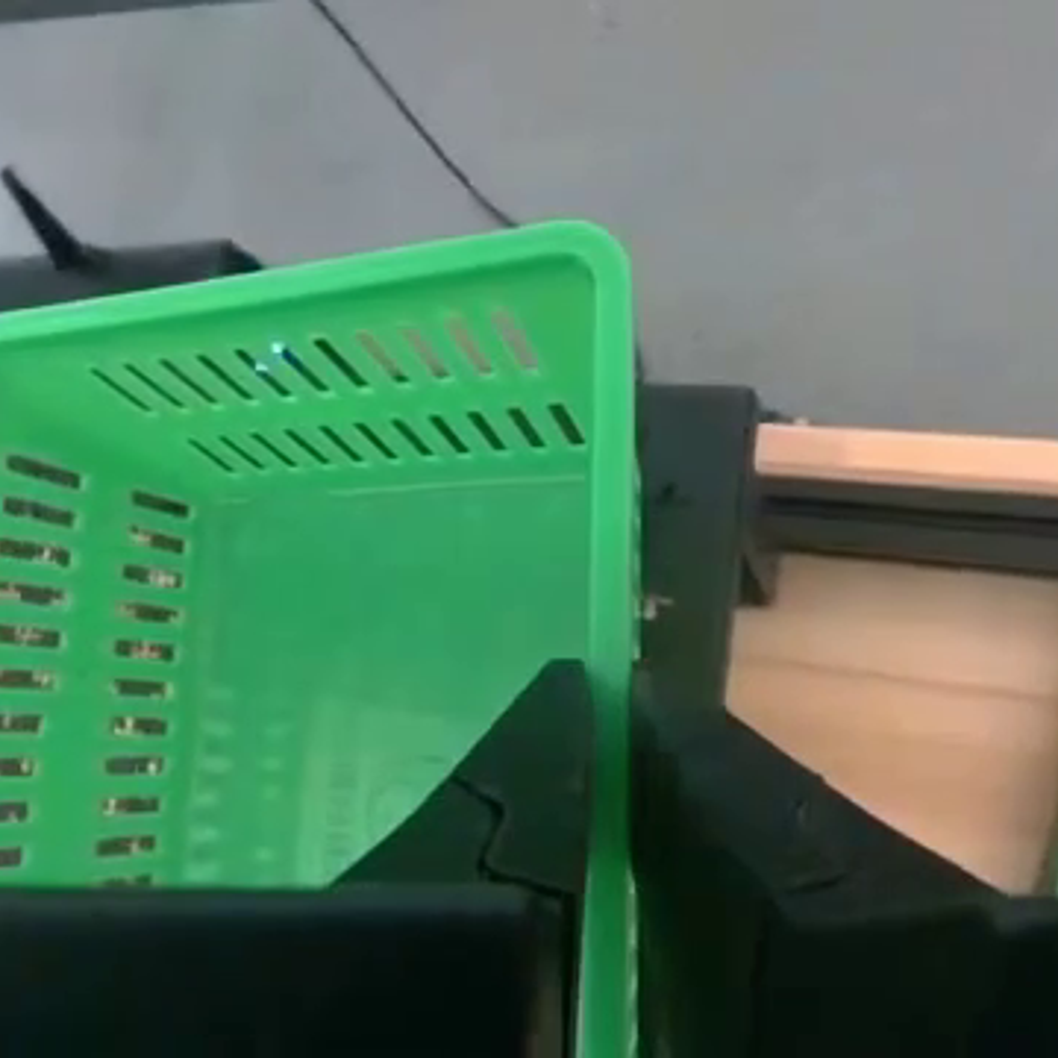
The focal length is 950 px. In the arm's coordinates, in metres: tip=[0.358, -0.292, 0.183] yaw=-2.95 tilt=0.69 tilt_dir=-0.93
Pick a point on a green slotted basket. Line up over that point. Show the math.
Green slotted basket: at (248, 648)
Spot straight below the gripper: (775, 744)
Offset right in the picture: about -0.084 m
Offset up in the picture: about 0.014 m
Picture right, in the arm's axes = (cos(yaw), sin(yaw)) = (cos(-2.95), sin(-2.95)) = (-0.982, -0.190)
Picture up, in the arm's axes = (-sin(yaw), cos(yaw)) = (0.190, -0.982)
Move = offset right * picture right + offset up * picture up = -0.084 * (-0.982, -0.190) + 0.014 * (0.190, -0.982) = (0.085, 0.002) m
Goal = tip + move = (0.358, -0.292) + (0.085, 0.002) = (0.443, -0.290) m
Distance to move = sqrt(0.085^2 + 0.002^2) = 0.085 m
Already lined up (within 0.02 m)? 0.085 >= 0.02, so no
